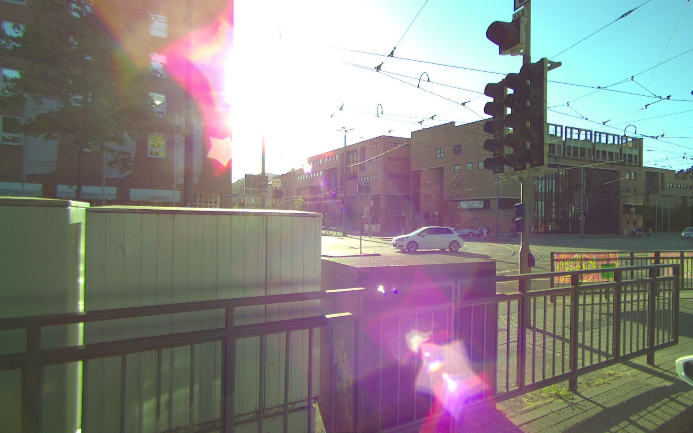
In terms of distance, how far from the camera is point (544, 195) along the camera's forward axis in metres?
65.2

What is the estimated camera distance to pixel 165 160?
25508mm

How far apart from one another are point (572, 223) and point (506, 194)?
14.6 meters

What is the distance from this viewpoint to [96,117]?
38.3 feet

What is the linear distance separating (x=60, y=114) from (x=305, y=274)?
9.81m

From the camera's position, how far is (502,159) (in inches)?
202

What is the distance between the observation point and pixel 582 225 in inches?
2591

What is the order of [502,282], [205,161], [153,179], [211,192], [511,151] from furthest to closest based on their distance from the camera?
[211,192], [205,161], [153,179], [502,282], [511,151]

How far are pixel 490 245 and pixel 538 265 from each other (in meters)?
10.4

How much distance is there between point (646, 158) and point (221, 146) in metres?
32.1

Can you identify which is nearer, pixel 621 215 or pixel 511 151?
pixel 511 151

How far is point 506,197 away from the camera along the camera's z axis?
6743 centimetres

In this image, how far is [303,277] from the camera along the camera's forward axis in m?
9.88

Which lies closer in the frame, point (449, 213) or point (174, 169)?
point (174, 169)

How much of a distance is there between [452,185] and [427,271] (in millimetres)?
60831

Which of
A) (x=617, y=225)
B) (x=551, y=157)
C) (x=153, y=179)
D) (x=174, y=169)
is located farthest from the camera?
(x=617, y=225)

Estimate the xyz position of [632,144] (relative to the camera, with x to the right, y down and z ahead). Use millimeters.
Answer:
(61018, -15362, 76491)

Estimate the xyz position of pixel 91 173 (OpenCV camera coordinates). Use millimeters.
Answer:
(-16928, -2916, 23356)

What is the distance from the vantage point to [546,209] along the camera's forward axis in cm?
6491

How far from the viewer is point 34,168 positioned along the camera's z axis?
18.2 metres

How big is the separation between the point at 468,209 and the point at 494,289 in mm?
60921

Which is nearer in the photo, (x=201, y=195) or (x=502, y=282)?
(x=502, y=282)

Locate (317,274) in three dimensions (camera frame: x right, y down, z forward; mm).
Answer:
(-942, 1590, 10681)
